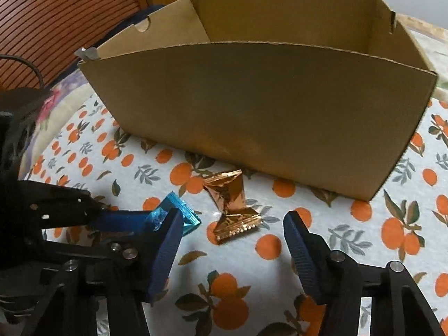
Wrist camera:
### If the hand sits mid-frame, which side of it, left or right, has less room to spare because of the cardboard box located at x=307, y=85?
right

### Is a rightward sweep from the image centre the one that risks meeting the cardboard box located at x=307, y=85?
yes

